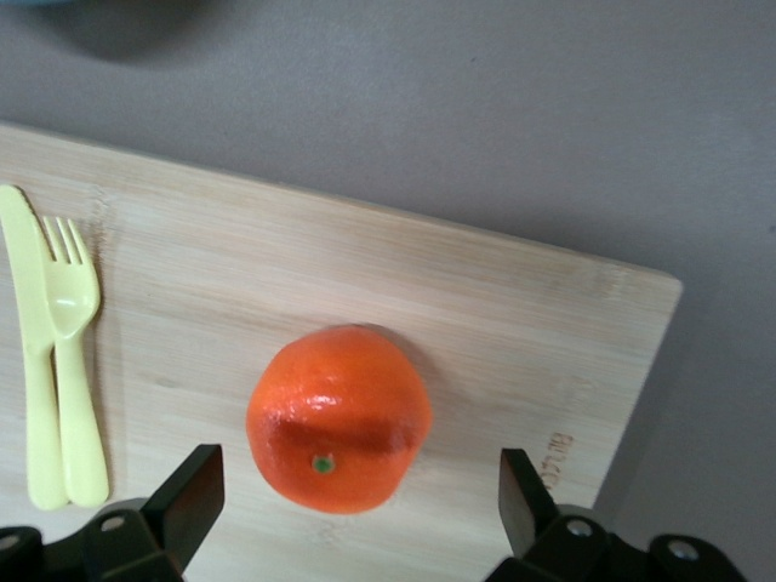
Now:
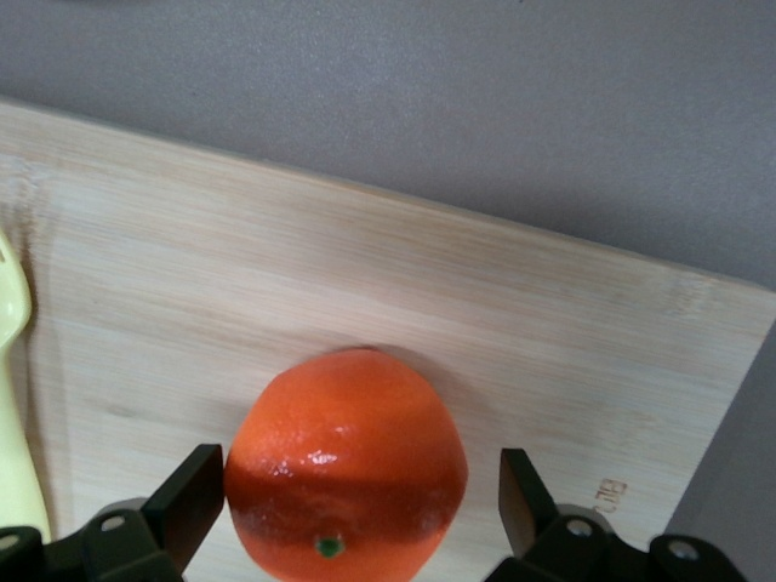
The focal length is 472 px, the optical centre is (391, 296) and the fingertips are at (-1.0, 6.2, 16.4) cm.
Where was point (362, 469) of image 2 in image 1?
[347, 408]
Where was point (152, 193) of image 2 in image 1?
[194, 209]
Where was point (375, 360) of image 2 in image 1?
[359, 333]
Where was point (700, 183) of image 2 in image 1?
[620, 195]
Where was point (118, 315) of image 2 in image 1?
[166, 305]
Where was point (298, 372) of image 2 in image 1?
[301, 341]
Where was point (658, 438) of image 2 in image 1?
[595, 398]
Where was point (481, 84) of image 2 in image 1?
[446, 122]
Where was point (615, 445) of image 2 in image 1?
[560, 404]
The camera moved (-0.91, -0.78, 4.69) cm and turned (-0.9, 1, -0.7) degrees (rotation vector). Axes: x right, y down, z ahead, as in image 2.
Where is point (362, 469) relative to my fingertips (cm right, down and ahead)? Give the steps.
Match in image 1: (347, 408)
Lens distortion: small
With the camera's turn undone = (347, 408) rotated by (0.9, -1, 0.7) degrees = (338, 400)
Parallax in y = 400 - 469 = -69 px
Pixels from centre = 400 - 296 = 104 px
Depth = (focal length * move down - pixels from centre * move ahead) / parallax = (472 * (-0.78) - 104 * 4.69) / (-69) = (-368.16 - 487.76) / (-69) = -855.92 / (-69) = 12.4 cm
Right of the camera = (x - centre x) * depth / focal length = (362 - 391) * 12.4 / 472 = -0.8 cm
Down from the camera = (y - centre y) * depth / focal length = (469 - 296) * 12.4 / 472 = 4.5 cm
From the fingertips = (right, down, depth) - fingertips = (-0.8, 4.5, 12.4) - (-1.0, 6.2, 16.4) = (0.2, -1.7, -4.0) cm
Between the fingers? no
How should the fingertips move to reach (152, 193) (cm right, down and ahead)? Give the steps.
Match in image 1: (194, 209)
Lens distortion: small
With the camera's turn undone = (194, 209) rotated by (0.9, -1, 0.7) degrees = (185, 198)
Parallax in x = 185 - 152 = 33 px
Pixels from centre = 185 - 391 = -206 px
Depth = (focal length * move right - pixels from centre * move ahead) / parallax = (472 * (-0.91) - (-206) * 4.69) / 33 = (-429.52 - (-966.14)) / 33 = 536.62 / 33 = 16.3 cm
Right of the camera = (x - centre x) * depth / focal length = (152 - 391) * 16.3 / 472 = -8.3 cm
Down from the camera = (y - centre y) * depth / focal length = (193 - 296) * 16.3 / 472 = -3.6 cm
From the fingertips = (right, down, depth) - fingertips = (-8.3, -3.6, 16.3) - (-1.0, 6.2, 16.4) = (-7.3, -9.8, -0.1) cm
Between the fingers? no
